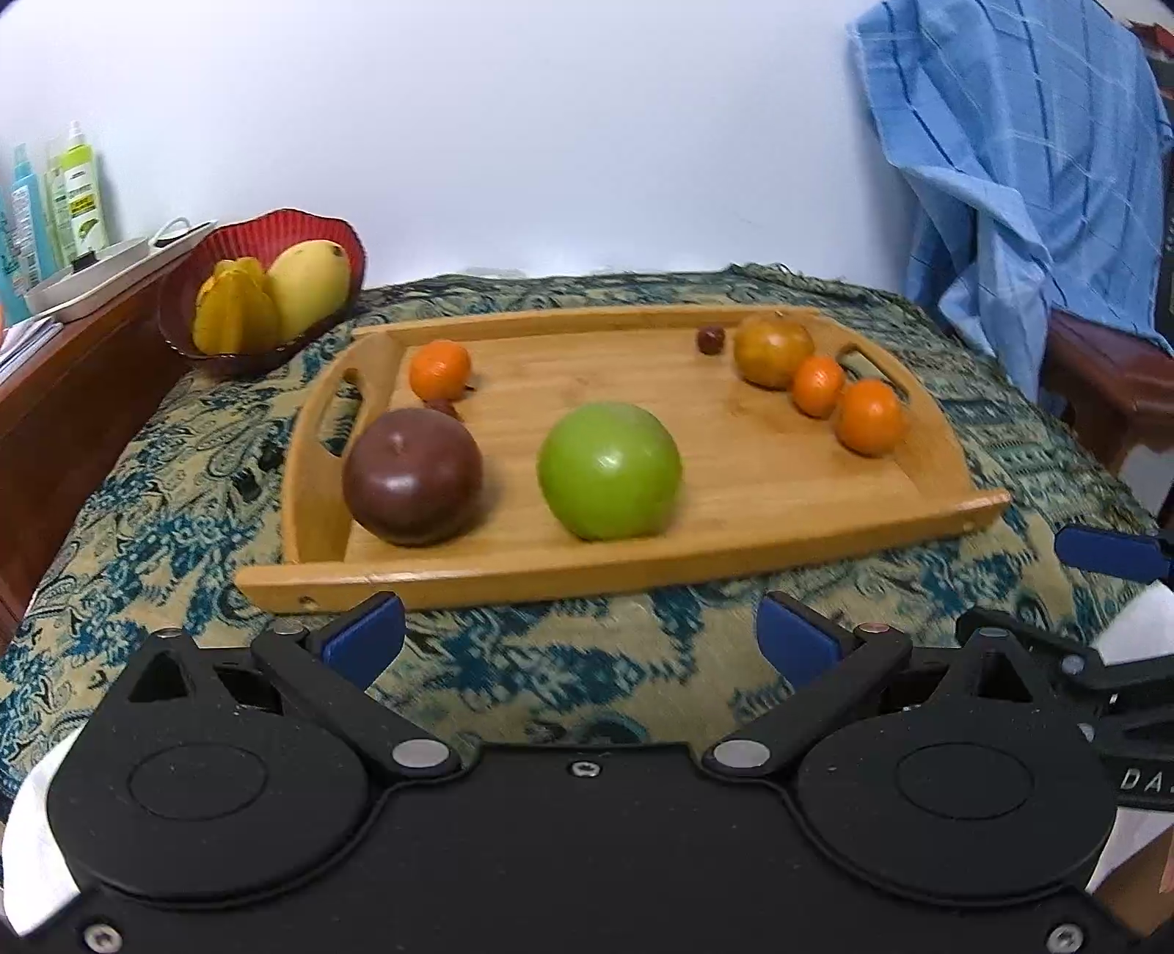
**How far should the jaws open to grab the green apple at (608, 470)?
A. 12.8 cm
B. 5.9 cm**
B. 5.9 cm

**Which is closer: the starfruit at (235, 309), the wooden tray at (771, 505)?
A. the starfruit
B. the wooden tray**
B. the wooden tray

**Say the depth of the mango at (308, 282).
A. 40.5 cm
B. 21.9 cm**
A. 40.5 cm

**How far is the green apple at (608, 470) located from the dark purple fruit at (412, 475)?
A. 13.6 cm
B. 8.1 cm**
B. 8.1 cm

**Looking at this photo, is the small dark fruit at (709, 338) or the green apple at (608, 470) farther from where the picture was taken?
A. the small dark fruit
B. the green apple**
A. the small dark fruit

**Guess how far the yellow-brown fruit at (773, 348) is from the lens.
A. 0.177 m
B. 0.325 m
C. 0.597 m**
B. 0.325 m

